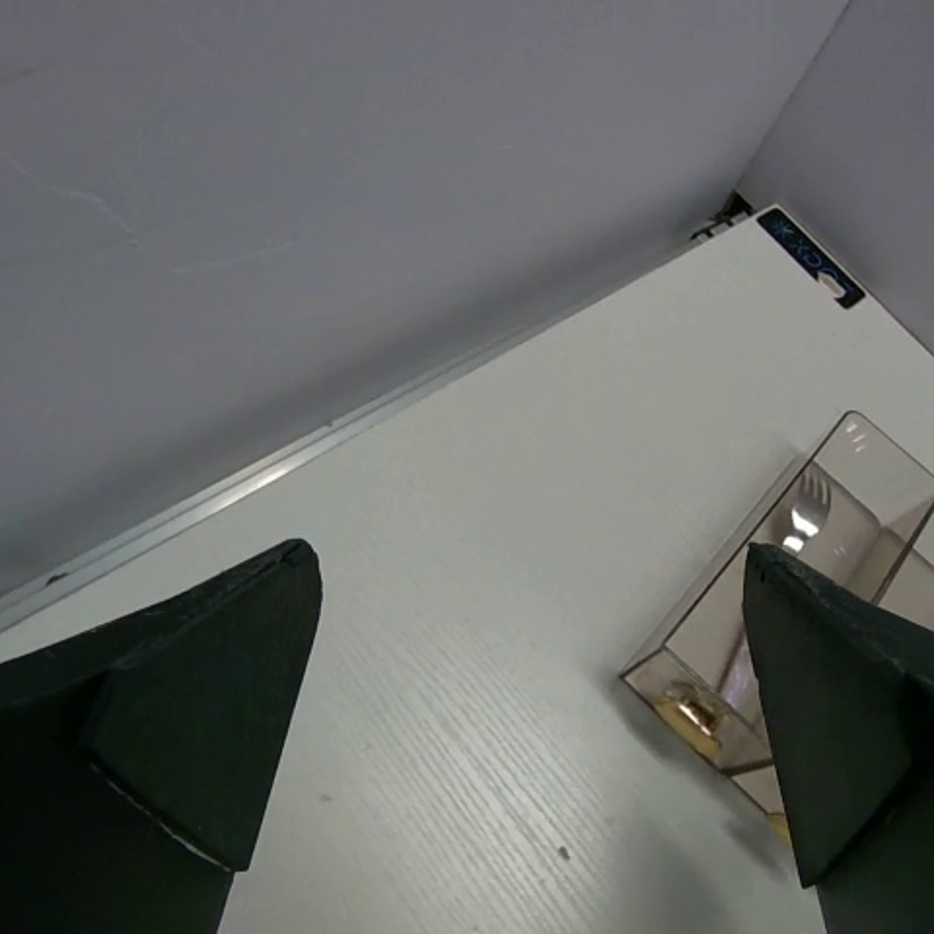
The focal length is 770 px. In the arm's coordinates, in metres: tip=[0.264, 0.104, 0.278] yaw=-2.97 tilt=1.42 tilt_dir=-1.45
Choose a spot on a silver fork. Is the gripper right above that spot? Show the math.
Silver fork: pixel (806, 516)
Spot straight below the gripper: (370, 772)
Error right in the image ~ 0.252 m
Error up in the image ~ 0.163 m
Image right, in the arm's axes = (cos(yaw), sin(yaw)) = (cos(-2.97), sin(-2.97)) = (-0.985, -0.171)
Image up, in the arm's axes = (-sin(yaw), cos(yaw)) = (0.171, -0.985)
Move = error right * image right + error up * image up = 0.252 * (-0.985, -0.171) + 0.163 * (0.171, -0.985) = (-0.220, -0.204) m
Goal = tip + move = (0.264, 0.104) + (-0.220, -0.204) = (0.044, -0.100) m
Distance to move = sqrt((-0.220)**2 + (-0.204)**2) = 0.300 m
Lined up (within 0.02 m)? 0.300 >= 0.02, so no
